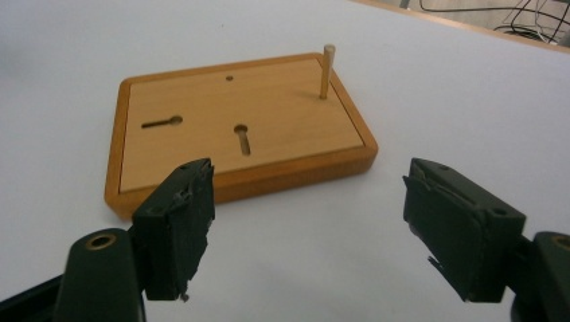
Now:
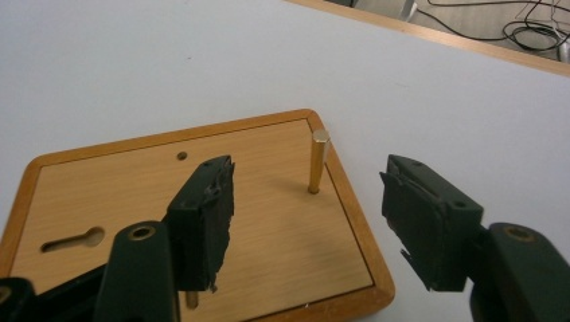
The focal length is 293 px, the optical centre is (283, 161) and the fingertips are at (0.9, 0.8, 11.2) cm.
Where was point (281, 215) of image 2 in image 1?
[301, 110]
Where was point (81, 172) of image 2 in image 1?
[159, 86]
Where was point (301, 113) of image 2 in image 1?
[312, 55]
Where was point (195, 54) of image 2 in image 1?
[227, 23]
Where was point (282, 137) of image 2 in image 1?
[300, 68]
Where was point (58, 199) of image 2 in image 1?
[147, 101]
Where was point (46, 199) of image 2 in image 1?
[138, 101]
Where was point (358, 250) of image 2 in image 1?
[353, 127]
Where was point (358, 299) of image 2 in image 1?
[354, 153]
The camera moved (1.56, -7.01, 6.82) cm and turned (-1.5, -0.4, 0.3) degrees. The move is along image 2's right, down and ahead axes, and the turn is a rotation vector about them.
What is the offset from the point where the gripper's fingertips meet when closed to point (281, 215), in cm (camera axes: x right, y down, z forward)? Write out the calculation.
Same point in image 1: (301, 110)
Lens distortion: small
Without the rotation = (301, 110) rotated by (1.5, 0.4, -0.3) degrees = (303, 102)
Disparity in y = 102 − 215 = -113 px
Pixels from centre = 102 − 161 = -59 px
Depth = (focal length × move down − pixels from centre × move ahead) ÷ disparity = (293 × (-7.01) − (-59) × 6.82) ÷ (-113) = (-2053.93 − (-402.38)) ÷ (-113) = -1651.55 ÷ (-113) = 14.6 cm
Right of the camera = (x − centre x) × depth ÷ focal length = (281 − 283) × 14.6 ÷ 293 = -0.1 cm
Down from the camera = (y − centre y) × depth ÷ focal length = (215 − 161) × 14.6 ÷ 293 = 2.7 cm
Offset = (right, down, depth) − fingertips = (-0.1, 2.7, 14.6) − (0.9, 0.8, 11.2) = (-1.0, 1.9, 3.4) cm
Would the fingertips close on that exact spot? no
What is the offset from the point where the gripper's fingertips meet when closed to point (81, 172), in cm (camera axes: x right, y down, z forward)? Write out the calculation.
Same point in image 1: (159, 86)
Lens distortion: small
Without the rotation = (159, 86) rotated by (1.5, 0.4, -0.3) degrees = (160, 79)
Disparity in y = 79 − 172 = -93 px
Pixels from centre = 79 − 161 = -82 px
Depth = (focal length × move down − pixels from centre × move ahead) ÷ disparity = (293 × (-7.01) − (-82) × 6.82) ÷ (-93) = (-2053.93 − (-559.24)) ÷ (-93) = -1494.69 ÷ (-93) = 16.1 cm
Right of the camera ≈ -11.3 cm
Down from the camera ≈ 0.6 cm
Offset = (right, down, depth) − fingertips = (-11.3, 0.6, 16.1) − (0.9, 0.8, 11.2) = (-12.2, -0.2, 4.9) cm
Would the fingertips close on that exact spot? no
